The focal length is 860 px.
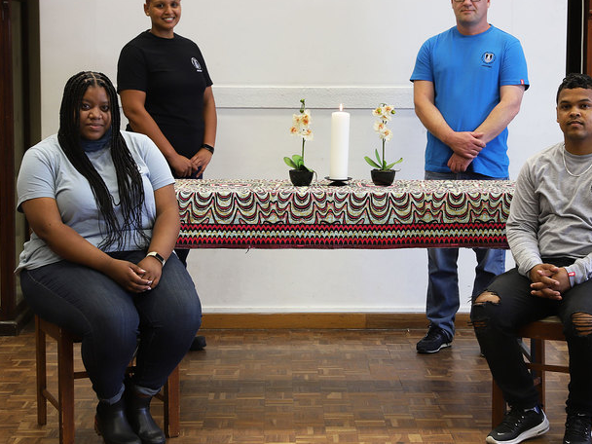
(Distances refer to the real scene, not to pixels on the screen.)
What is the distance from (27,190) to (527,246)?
5.05ft

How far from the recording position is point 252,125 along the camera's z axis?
4.22 metres

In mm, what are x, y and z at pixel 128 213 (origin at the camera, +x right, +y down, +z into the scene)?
(-514, -25, 2664)

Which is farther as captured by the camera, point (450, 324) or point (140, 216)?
point (450, 324)

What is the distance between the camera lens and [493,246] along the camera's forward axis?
2922 mm

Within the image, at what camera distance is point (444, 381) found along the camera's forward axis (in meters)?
3.34

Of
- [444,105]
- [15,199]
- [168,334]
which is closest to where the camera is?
[168,334]

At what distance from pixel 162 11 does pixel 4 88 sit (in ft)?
3.42

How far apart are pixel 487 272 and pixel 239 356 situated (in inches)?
44.3

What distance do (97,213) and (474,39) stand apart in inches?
70.4

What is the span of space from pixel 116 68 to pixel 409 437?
2385 millimetres

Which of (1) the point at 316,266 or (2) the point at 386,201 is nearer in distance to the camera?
(2) the point at 386,201

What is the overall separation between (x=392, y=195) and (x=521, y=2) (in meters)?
1.80

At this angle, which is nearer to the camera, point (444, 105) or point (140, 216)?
point (140, 216)

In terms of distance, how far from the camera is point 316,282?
14.2 feet

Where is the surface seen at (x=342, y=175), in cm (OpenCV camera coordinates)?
(16, -16, 298)

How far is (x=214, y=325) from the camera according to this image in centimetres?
430

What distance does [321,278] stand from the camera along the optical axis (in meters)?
4.31

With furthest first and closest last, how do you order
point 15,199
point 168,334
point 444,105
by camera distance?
point 15,199 > point 444,105 > point 168,334

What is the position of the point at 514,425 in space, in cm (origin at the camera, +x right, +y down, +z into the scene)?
(68, 63, 266)

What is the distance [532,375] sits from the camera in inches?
114

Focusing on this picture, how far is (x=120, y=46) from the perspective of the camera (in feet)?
13.6

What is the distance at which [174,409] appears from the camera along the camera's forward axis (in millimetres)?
2747
